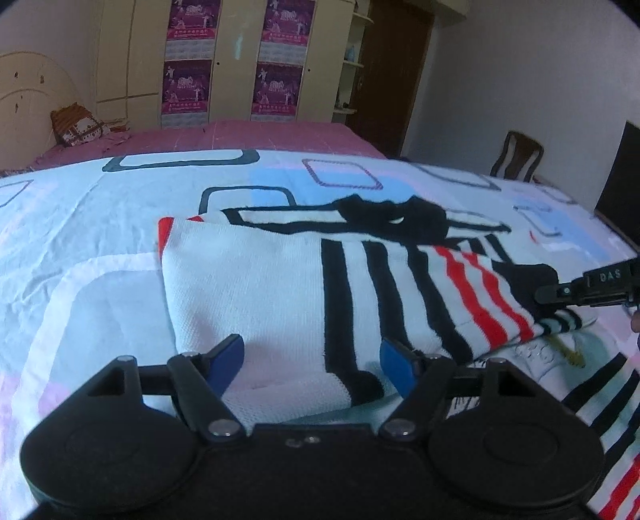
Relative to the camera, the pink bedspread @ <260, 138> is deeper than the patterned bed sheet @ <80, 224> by 1.16 m.
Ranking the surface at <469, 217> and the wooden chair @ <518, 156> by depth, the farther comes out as the wooden chair @ <518, 156>.
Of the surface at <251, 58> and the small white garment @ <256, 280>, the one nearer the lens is the small white garment @ <256, 280>.
